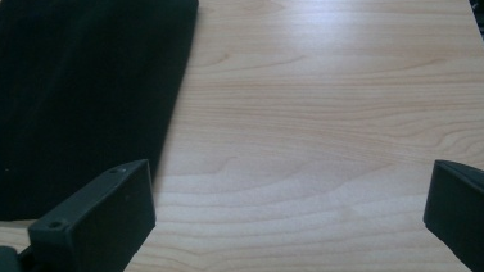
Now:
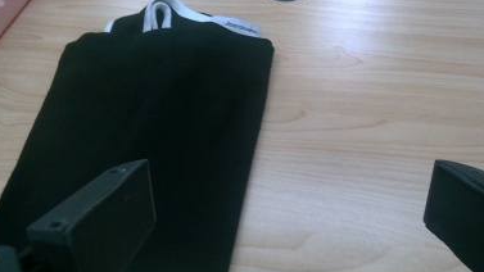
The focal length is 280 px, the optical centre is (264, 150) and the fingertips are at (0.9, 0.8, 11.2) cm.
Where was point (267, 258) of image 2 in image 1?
[188, 184]
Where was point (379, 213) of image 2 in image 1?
[296, 135]
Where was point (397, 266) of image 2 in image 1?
[311, 179]
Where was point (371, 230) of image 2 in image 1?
[288, 150]
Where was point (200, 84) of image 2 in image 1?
[121, 31]
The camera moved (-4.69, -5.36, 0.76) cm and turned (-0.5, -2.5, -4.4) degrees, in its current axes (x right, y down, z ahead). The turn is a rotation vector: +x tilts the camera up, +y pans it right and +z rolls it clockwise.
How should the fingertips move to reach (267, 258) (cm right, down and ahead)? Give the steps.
Same point in image 1: (188, 184)
Lens distortion: small
Corrected for the turn = (188, 184) rotated by (0.5, 2.5, 4.4) degrees = (199, 176)
Shift in y = 176 − 258 = -82 px
Pixels from centre = 176 − 150 = 26 px
Depth = (focal length × move down − pixels from centre × move ahead) ÷ shift = (280 × (-5.36) − 26 × 0.76) ÷ (-82) = (-1500.8 − 19.76) ÷ (-82) = -1520.56 ÷ (-82) = 18.5 cm
Right of the camera = (x − centre x) × depth ÷ focal length = (267 − 264) × 18.5 ÷ 280 = 0.2 cm
Down from the camera = (y − centre y) × depth ÷ focal length = (258 − 150) × 18.5 ÷ 280 = 7.1 cm
Offset = (right, down, depth) − fingertips = (0.2, 7.1, 18.5) − (0.9, 0.8, 11.2) = (-0.7, 6.3, 7.3) cm
Between the fingers? no
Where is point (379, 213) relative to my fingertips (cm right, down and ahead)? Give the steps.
Same point in image 1: (296, 135)
Lens distortion: small
Corrected for the turn = (296, 135) rotated by (0.5, 2.5, 4.4) degrees = (310, 135)
Shift in y = 135 − 213 = -78 px
Pixels from centre = 135 − 150 = -15 px
Depth = (focal length × move down − pixels from centre × move ahead) ÷ shift = (280 × (-5.36) − (-15) × 0.76) ÷ (-78) = (-1500.8 − (-11.4)) ÷ (-78) = -1489.4 ÷ (-78) = 19.1 cm
Right of the camera = (x − centre x) × depth ÷ focal length = (379 − 264) × 19.1 ÷ 280 = 7.8 cm
Down from the camera = (y − centre y) × depth ÷ focal length = (213 − 150) × 19.1 ÷ 280 = 4.3 cm
Offset = (right, down, depth) − fingertips = (7.8, 4.3, 19.1) − (0.9, 0.8, 11.2) = (6.9, 3.5, 7.9) cm
Between the fingers? no
